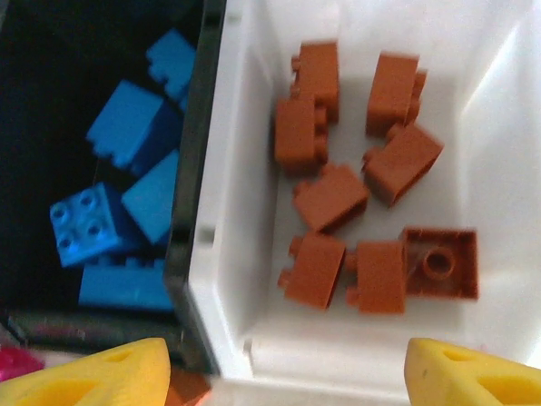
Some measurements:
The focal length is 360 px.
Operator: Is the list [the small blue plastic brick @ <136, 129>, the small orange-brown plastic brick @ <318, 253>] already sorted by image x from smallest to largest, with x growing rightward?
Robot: Yes
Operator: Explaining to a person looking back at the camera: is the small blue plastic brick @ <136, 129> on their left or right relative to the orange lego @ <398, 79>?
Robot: Right
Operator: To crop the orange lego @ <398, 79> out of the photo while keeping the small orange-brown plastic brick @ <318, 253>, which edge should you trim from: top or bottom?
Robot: Top
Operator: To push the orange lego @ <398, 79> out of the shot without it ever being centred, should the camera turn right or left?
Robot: Left
